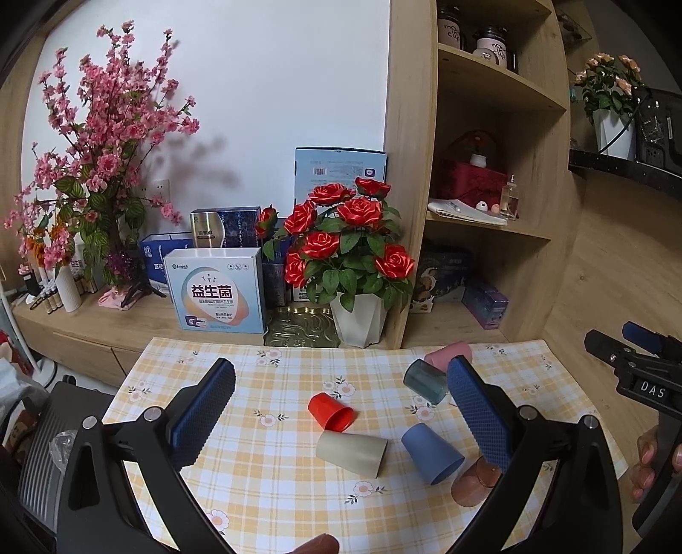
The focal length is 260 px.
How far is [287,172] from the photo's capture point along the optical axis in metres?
0.799

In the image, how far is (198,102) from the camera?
0.651 metres

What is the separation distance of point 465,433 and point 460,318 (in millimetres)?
493

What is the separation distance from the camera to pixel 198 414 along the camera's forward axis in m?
0.071

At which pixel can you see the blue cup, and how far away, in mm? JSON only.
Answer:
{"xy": [431, 454], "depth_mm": 328}

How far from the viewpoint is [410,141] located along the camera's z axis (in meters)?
0.515

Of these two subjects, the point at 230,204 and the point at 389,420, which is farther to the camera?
the point at 230,204

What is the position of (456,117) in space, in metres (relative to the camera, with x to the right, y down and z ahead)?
(0.395, -0.559, 0.695)

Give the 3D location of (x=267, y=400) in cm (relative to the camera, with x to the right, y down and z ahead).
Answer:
(-14.5, 23.8, 48.3)

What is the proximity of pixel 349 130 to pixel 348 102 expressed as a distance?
0.099m

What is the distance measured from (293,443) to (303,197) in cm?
65.2

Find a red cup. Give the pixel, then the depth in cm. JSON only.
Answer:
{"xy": [330, 411], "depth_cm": 40.8}

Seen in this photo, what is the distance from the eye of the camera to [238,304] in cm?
67.2

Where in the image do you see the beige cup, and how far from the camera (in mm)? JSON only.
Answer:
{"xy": [351, 451], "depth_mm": 337}

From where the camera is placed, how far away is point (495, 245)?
0.818 m

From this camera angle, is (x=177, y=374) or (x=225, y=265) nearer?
(x=177, y=374)

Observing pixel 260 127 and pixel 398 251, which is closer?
pixel 398 251

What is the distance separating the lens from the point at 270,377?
54.3cm

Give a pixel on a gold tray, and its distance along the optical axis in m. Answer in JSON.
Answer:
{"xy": [300, 328], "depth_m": 0.759}

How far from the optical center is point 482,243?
0.903 meters
